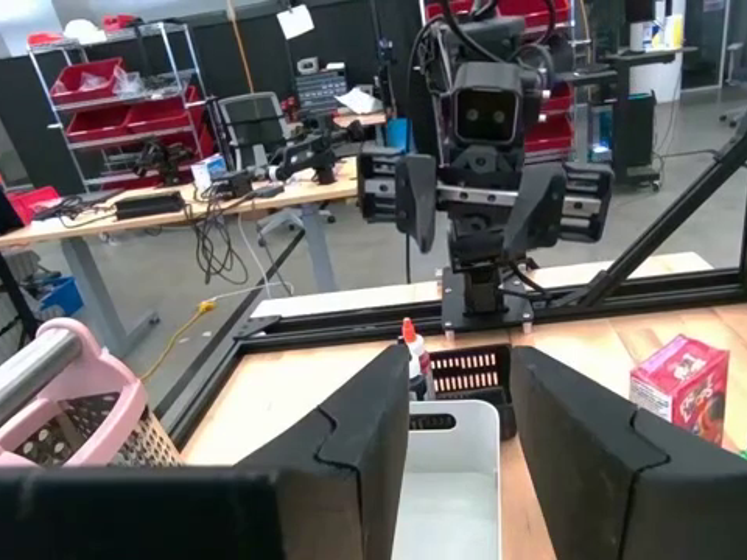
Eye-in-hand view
1. What left-right and up-down translation of the end effector aligns it with the bottle at (x=420, y=380), leaving depth alone? Round it.
left by 0 inches, down by 8 inches
2. What left-right and up-down translation of the end effector aligns it with the red cereal box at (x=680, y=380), leaving depth alone? Round it.
right by 7 inches, down by 6 inches
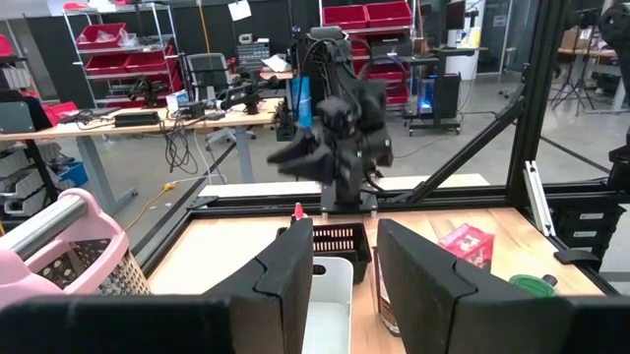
3. What left-right and up-down translation of the end effector aligns it with the red cereal box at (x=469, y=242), leaving depth alone? Round it.
right by 7 inches, down by 6 inches
